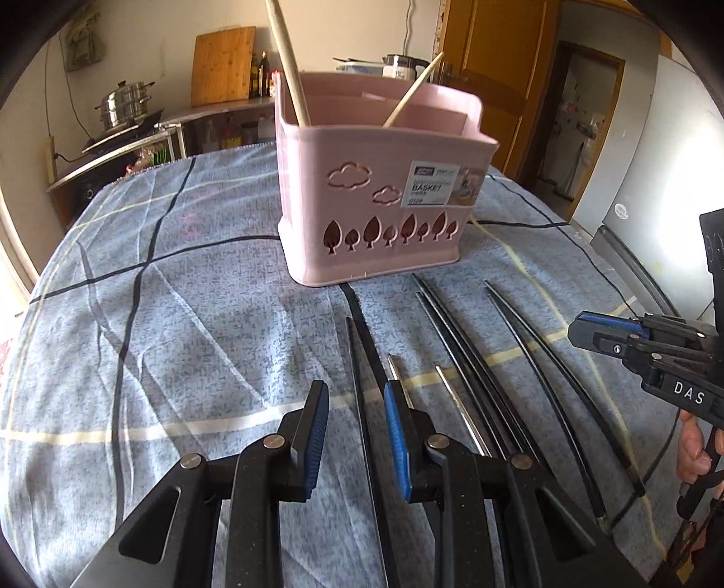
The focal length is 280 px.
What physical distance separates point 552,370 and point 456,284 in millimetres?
99

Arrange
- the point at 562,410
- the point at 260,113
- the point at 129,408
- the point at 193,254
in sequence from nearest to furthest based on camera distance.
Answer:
the point at 129,408, the point at 562,410, the point at 193,254, the point at 260,113

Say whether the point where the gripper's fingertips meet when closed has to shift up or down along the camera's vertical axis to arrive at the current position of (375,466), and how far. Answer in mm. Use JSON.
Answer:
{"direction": "down", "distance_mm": 36}

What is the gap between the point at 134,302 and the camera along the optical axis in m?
0.161

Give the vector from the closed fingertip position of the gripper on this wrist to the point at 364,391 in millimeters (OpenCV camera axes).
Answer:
(3, 5, 13)

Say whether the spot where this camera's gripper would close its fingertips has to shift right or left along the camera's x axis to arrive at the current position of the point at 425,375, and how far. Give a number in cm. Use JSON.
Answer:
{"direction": "right", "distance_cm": 3.8}

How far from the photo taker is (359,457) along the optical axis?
0.120 m

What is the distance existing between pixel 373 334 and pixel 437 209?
3.95 inches

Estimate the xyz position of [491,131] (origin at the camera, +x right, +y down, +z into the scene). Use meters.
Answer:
(0.757, -1.057, 1.198)

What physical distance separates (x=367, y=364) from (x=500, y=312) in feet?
0.368

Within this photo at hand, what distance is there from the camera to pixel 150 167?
30.87 inches

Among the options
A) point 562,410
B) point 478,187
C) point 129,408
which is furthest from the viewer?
point 478,187

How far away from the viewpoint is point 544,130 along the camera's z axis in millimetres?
2007

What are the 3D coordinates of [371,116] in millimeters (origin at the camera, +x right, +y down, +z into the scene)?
(8, -133, 151)

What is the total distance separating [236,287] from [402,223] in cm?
12.3

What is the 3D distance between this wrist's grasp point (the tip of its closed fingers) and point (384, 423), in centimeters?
2.3

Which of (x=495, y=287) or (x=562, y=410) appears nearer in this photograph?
(x=562, y=410)

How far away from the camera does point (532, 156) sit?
7.375 feet

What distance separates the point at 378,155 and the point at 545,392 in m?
0.180

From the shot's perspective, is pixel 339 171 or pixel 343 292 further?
pixel 343 292

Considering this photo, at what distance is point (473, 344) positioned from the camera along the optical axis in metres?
0.168

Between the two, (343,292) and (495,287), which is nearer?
(343,292)

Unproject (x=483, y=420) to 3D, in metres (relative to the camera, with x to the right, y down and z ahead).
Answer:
(0.070, 0.058, 0.137)

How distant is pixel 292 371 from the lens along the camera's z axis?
0.145m

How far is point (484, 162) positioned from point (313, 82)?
13.9 centimetres

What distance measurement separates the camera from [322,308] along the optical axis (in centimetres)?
17.6

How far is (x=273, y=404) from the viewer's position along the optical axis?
13.2cm
